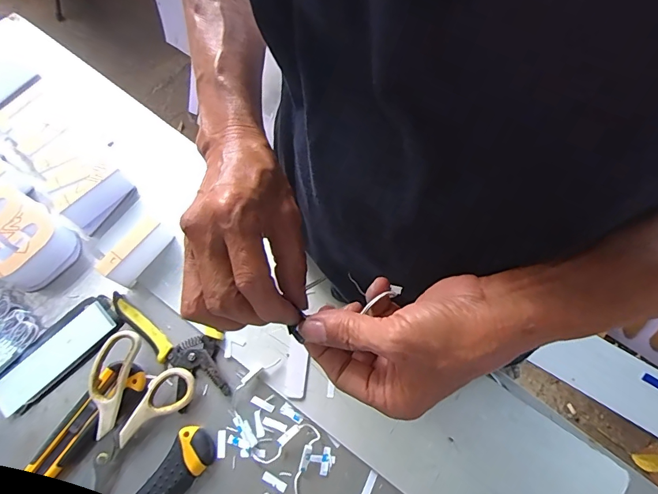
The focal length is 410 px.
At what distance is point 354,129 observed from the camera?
26.2cm

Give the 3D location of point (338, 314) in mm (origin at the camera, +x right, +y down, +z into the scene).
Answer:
(6, 42, 255)

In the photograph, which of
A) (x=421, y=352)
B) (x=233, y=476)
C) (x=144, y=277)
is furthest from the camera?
(x=144, y=277)

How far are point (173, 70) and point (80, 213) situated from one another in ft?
4.43

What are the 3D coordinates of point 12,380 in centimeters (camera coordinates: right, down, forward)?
(-33.7, 14.2, 44.9)

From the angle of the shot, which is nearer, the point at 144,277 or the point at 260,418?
the point at 260,418

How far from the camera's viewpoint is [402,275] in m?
0.29

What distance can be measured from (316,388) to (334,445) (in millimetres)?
58

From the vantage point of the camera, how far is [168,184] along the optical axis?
1.920 feet

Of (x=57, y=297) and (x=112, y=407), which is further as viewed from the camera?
(x=57, y=297)

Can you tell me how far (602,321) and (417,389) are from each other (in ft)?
0.36

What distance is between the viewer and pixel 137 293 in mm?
487

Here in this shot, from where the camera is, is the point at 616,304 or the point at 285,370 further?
the point at 285,370

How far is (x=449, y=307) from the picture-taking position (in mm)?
229

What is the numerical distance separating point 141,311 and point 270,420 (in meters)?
0.19

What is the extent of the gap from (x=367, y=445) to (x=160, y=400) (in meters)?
0.22

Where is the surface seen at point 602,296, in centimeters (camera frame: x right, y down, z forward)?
(15.5, 2.8, 22.8)

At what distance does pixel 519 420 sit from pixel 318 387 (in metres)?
0.20

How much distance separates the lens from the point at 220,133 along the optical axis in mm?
300

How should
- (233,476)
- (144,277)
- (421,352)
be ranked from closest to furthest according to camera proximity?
1. (421,352)
2. (233,476)
3. (144,277)

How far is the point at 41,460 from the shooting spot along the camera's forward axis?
0.41 metres

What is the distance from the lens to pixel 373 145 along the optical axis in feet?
0.84

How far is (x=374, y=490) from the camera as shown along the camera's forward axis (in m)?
0.39
